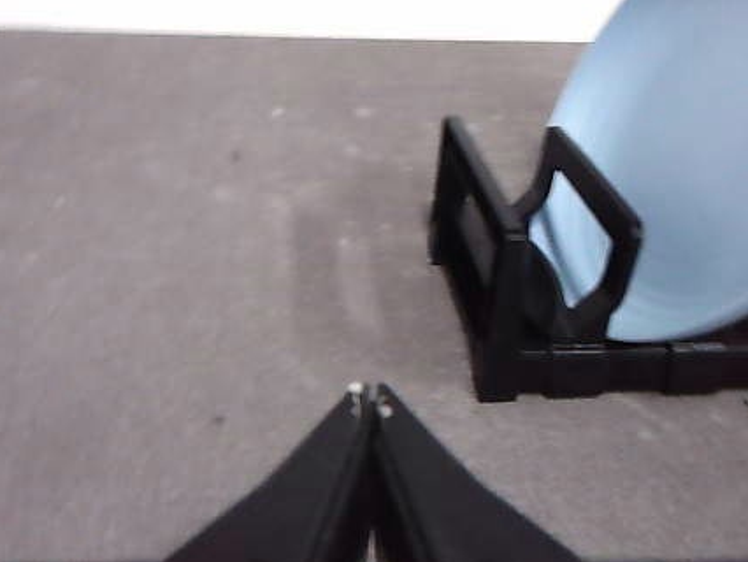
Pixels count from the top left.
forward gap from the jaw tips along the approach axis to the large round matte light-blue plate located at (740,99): 230 mm
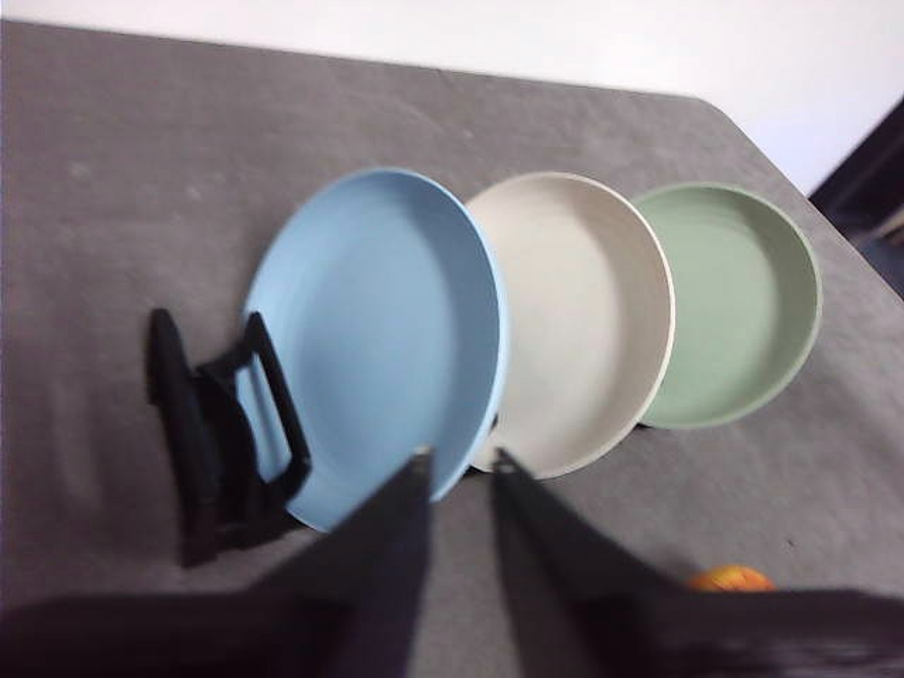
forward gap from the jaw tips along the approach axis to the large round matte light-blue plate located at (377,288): 249 mm
